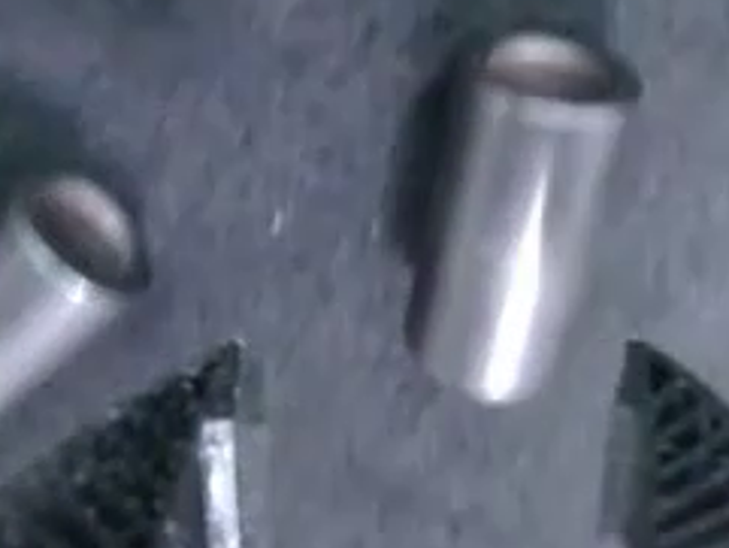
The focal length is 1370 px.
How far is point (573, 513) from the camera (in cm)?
17.5
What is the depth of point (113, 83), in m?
0.15
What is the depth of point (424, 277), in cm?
14.9
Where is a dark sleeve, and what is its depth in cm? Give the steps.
Position in the image: (515, 213)
Edge pixels: (461, 388), (560, 35)
Size in pixels = √((560 − 461)² + (388 − 35)²) = 367 px
True size ≈ 3.9 cm
Distance = focal length × true size / size in pixels = 1370 × 3.9 / 367 = 14.6 cm
